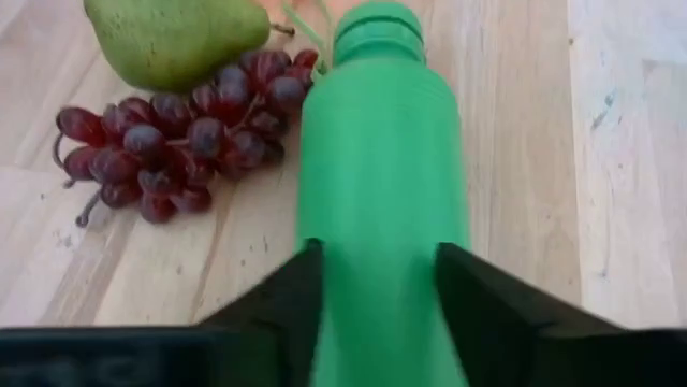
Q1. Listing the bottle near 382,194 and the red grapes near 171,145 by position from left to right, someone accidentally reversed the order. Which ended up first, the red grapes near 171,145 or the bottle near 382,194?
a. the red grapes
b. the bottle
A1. b

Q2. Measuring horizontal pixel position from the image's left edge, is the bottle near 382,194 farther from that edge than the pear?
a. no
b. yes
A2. b

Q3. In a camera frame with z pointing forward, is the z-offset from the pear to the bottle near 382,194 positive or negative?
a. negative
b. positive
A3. a

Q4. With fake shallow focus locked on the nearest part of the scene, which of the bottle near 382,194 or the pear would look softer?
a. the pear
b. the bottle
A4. a

